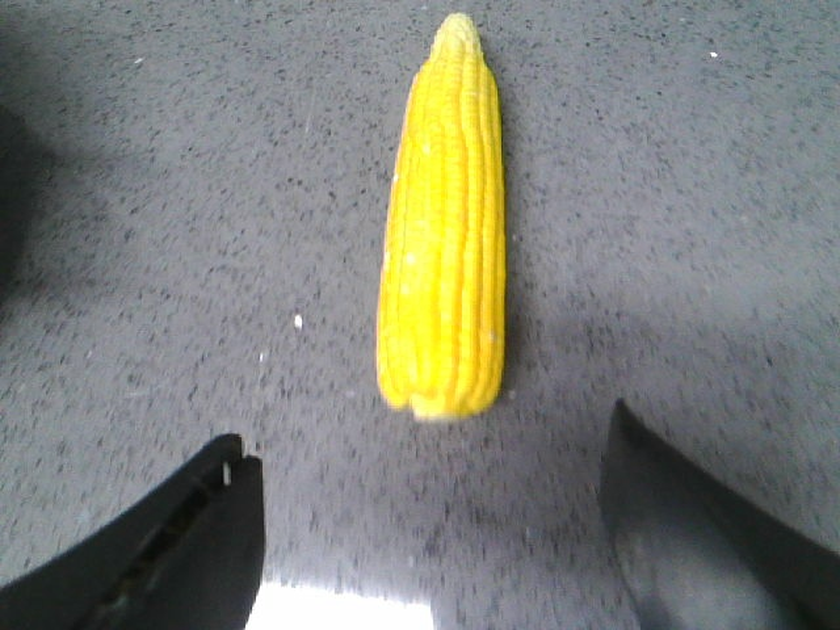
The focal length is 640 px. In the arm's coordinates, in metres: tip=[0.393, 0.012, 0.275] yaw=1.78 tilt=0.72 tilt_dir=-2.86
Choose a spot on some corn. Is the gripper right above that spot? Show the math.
Corn: at (441, 288)
Spot straight below the gripper: (456, 512)
Offset right in the picture ≈ -0.001 m
Offset up in the picture ≈ 0.080 m
Picture right, in the arm's axes = (cos(yaw), sin(yaw)) = (cos(1.78), sin(1.78)) = (-0.208, 0.978)
Picture up, in the arm's axes = (-sin(yaw), cos(yaw)) = (-0.978, -0.208)
Move = offset right × picture right + offset up × picture up = -0.001 × (-0.208, 0.978) + 0.080 × (-0.978, -0.208) = (-0.078, -0.018) m
Goal = tip + move = (0.393, 0.012) + (-0.078, -0.018) = (0.315, -0.006) m
Distance to move = √((-0.078)² + (-0.018)²) = 0.080 m
Lined up (within 0.02 m)? 0.080 ≥ 0.02, so no
